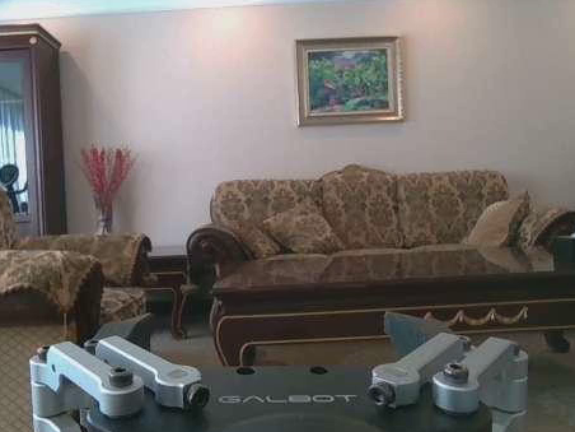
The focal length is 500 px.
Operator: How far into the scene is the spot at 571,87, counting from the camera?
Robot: 390 centimetres
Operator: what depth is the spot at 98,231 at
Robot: 332 centimetres
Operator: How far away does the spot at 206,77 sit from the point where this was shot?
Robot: 371 centimetres
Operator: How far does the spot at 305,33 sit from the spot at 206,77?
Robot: 81 centimetres
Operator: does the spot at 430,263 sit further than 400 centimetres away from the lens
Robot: no
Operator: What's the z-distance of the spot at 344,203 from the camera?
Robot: 349 centimetres
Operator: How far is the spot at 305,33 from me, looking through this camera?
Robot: 376 centimetres
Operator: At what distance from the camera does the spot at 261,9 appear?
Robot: 373 centimetres
